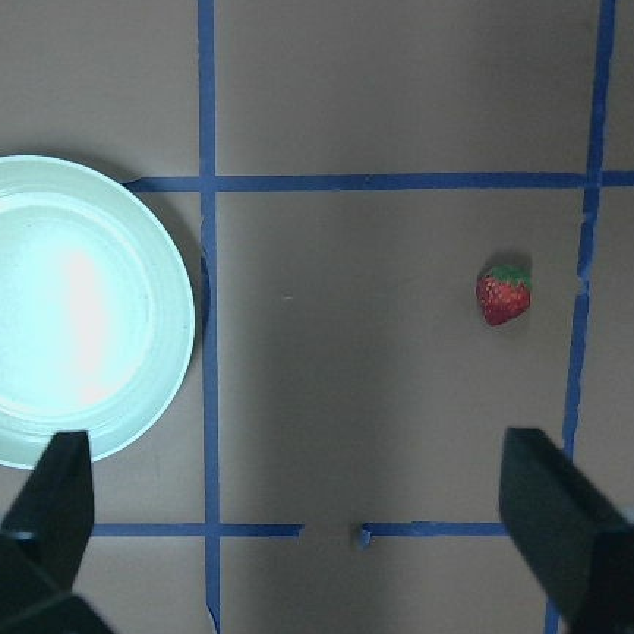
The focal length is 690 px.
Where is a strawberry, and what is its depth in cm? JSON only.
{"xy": [502, 290], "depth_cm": 40.6}
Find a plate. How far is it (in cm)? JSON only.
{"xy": [34, 305], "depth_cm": 43.6}
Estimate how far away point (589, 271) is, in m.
0.43
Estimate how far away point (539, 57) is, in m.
0.41
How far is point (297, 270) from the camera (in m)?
0.43
